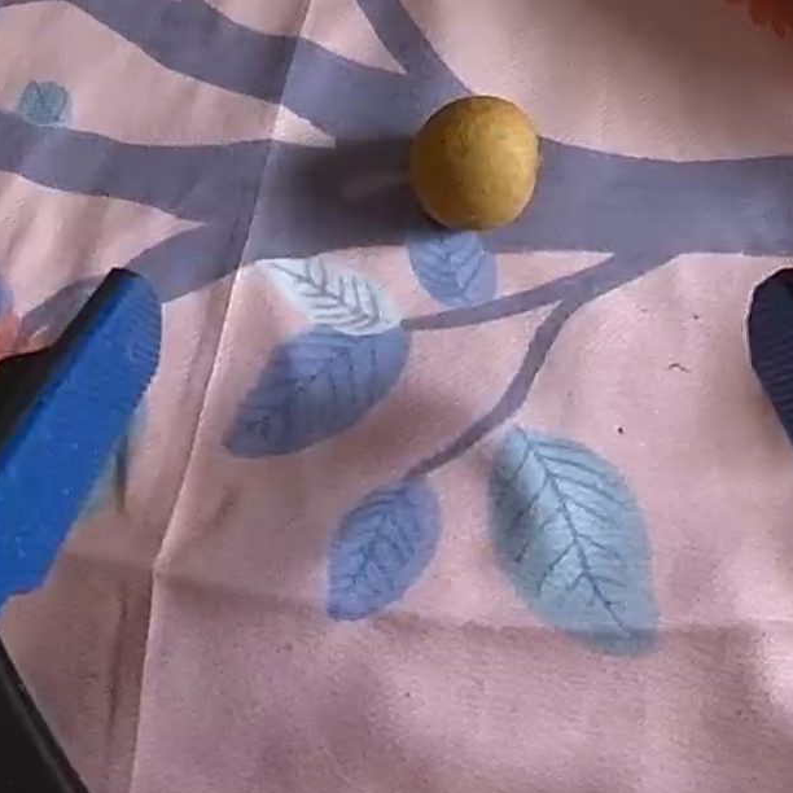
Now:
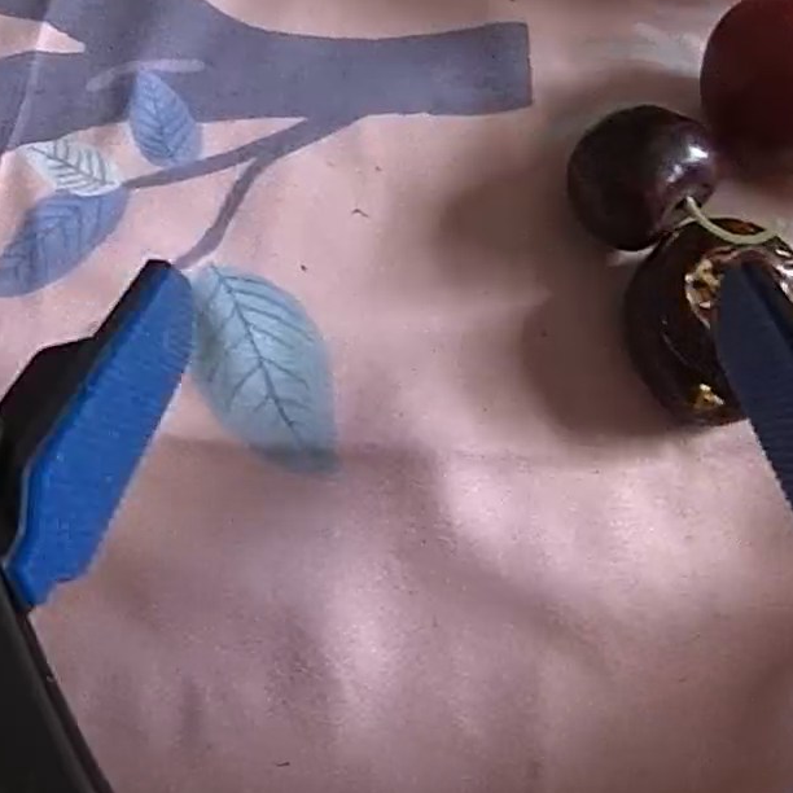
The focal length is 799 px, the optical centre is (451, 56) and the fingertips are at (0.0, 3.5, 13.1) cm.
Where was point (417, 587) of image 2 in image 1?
[725, 758]
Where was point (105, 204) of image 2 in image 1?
[381, 347]
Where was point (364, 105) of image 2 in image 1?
[676, 241]
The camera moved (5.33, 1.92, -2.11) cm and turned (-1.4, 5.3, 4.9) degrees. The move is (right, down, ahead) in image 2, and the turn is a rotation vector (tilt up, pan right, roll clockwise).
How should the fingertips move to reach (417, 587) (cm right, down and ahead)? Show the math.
In image 1: (725, 758)
Lens distortion: too large to triangulate
Estimated depth: about 11.7 cm
Right of the camera: about -0.6 cm
Down from the camera: about 9.3 cm
From the fingertips = (right, down, depth) - fingertips = (-0.6, 9.3, 11.7) - (0.0, 3.5, 13.1) = (-0.6, 5.8, -1.4) cm
Between the fingers? no
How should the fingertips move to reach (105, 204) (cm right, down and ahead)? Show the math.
In image 1: (381, 347)
Lens distortion: too large to triangulate
Estimated depth: about 15.9 cm
Right of the camera: about -7.5 cm
Down from the camera: about 3.2 cm
From the fingertips = (right, down, depth) - fingertips = (-7.5, 3.2, 15.9) - (0.0, 3.5, 13.1) = (-7.5, -0.3, 2.8) cm
Between the fingers? no
